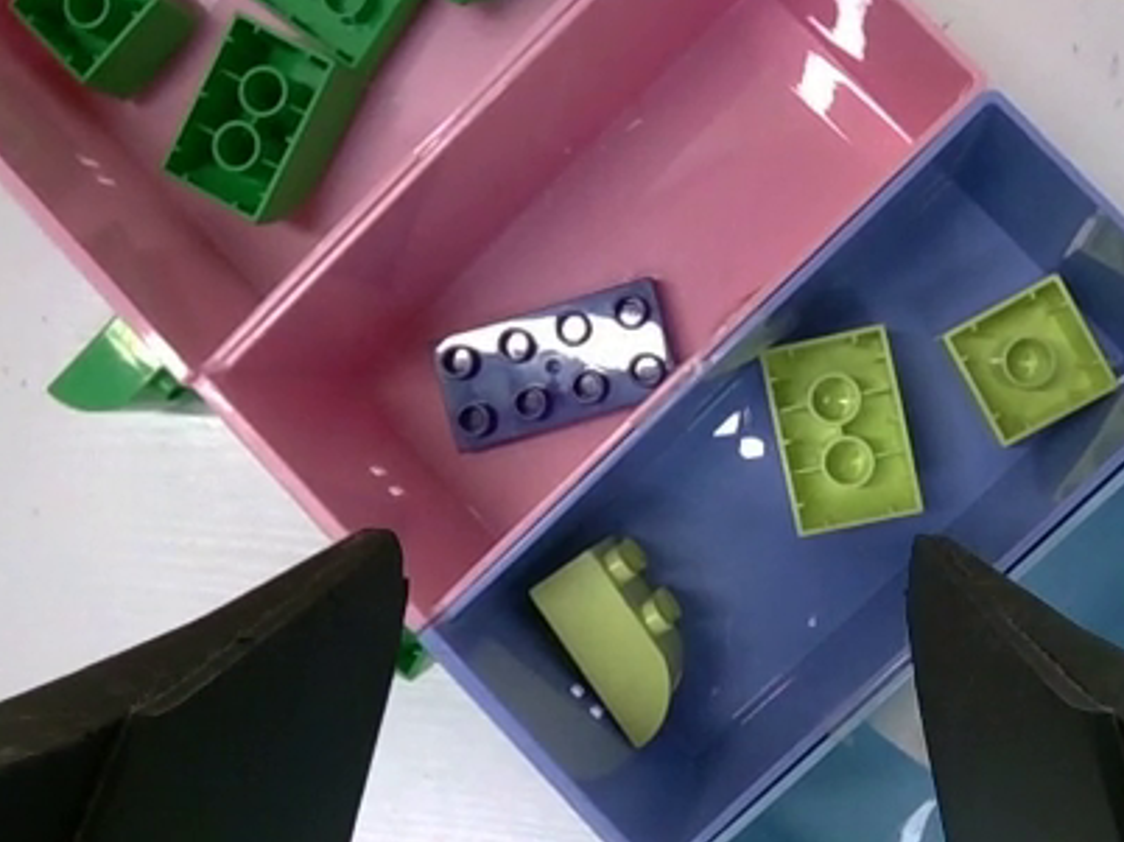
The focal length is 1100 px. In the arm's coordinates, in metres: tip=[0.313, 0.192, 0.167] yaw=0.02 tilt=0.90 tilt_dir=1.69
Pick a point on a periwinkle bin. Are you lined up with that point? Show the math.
Periwinkle bin: pixel (954, 219)
Going straight down, the gripper lands at: (746, 501)
Gap right in the image ≈ 0.055 m
Gap up in the image ≈ 0.075 m
Image right, in the arm's axes = (cos(yaw), sin(yaw)) = (cos(0.02), sin(0.02)) = (1.000, 0.020)
Image up, in the arm's axes = (-sin(yaw), cos(yaw)) = (-0.020, 1.000)
Move = gap right × image right + gap up × image up = 0.055 × (1.000, 0.020) + 0.075 × (-0.020, 1.000) = (0.053, 0.076) m
New position = tip + move = (0.313, 0.192) + (0.053, 0.076) = (0.366, 0.268) m
Distance to move = √(0.053² + 0.076²) = 0.093 m
Lined up (within 0.02 m)? 0.093 ≥ 0.02, so no
